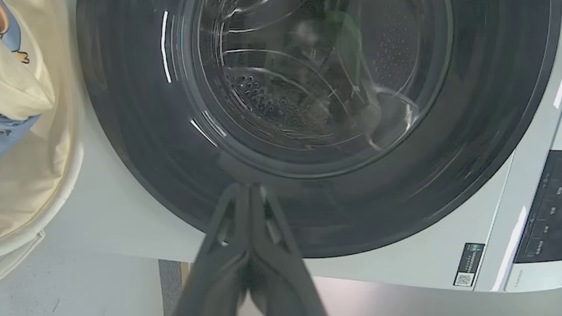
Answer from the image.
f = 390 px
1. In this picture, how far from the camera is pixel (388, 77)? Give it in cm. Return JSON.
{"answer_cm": 44.3}
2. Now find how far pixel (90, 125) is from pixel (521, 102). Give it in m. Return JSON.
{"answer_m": 0.494}
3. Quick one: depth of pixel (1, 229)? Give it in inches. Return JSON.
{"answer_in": 13.3}
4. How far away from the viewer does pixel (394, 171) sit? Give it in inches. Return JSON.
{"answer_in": 17.8}
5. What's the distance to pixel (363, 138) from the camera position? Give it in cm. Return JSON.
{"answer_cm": 46.4}
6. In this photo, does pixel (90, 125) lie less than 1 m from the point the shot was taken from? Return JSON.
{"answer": true}
